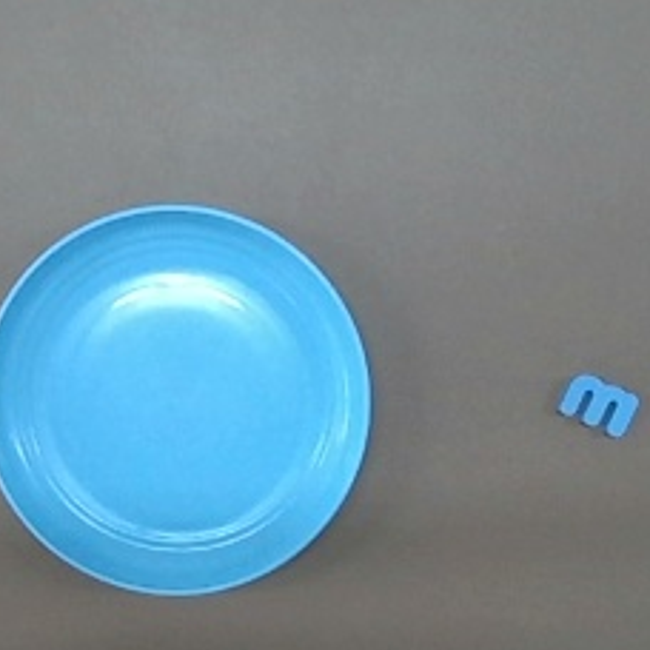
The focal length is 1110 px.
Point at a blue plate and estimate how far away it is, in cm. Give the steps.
Position in the image: (178, 380)
Edges: (175, 206), (175, 594)
Apparent span = 594 − 206 = 388 px
Physical span ≈ 19.6 cm
Depth = focal length × physical span / apparent span = 1110 × 19.6 / 388 = 56.1 cm
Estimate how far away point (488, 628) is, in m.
0.591
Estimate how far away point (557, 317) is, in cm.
57.0
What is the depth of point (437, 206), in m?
0.566
